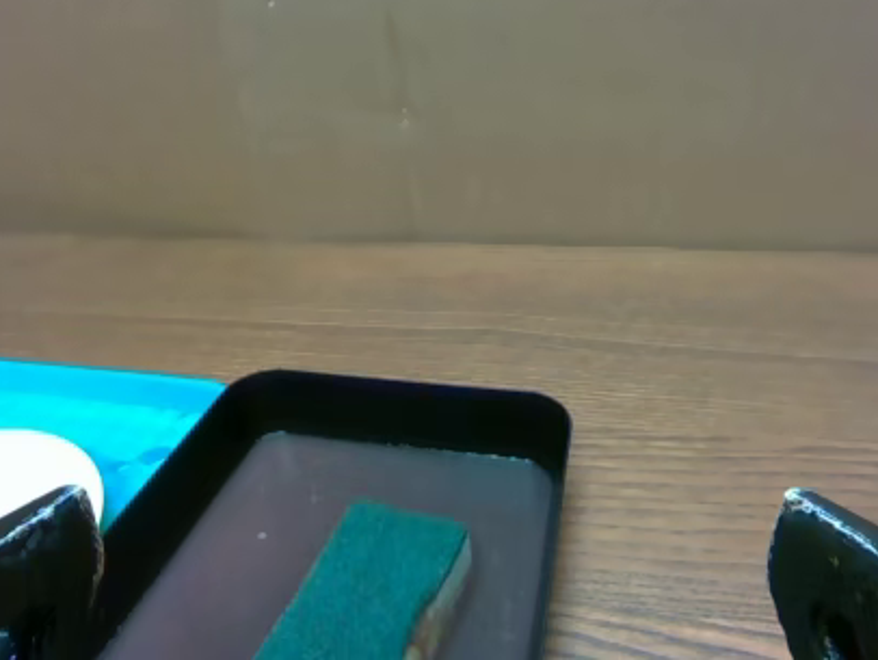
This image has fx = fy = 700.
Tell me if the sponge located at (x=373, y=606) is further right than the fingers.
no
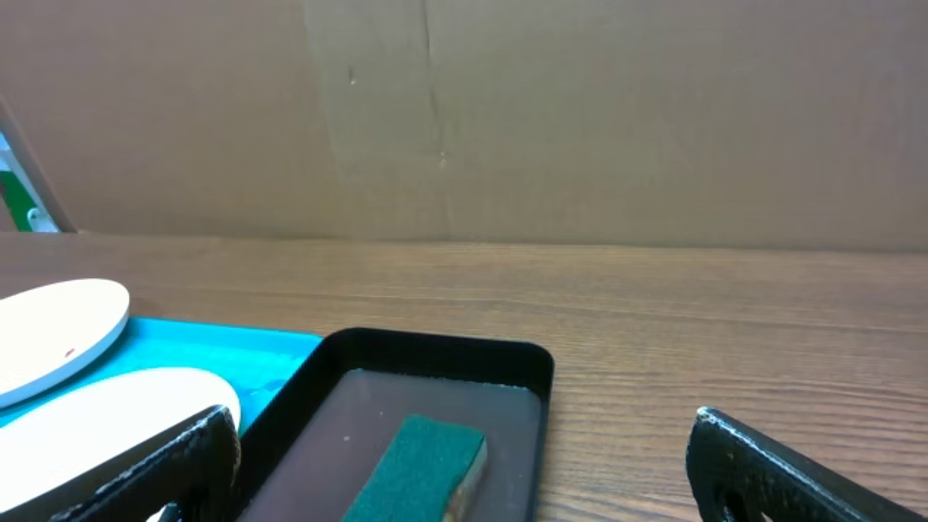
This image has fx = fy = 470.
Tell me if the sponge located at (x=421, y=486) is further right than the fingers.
no
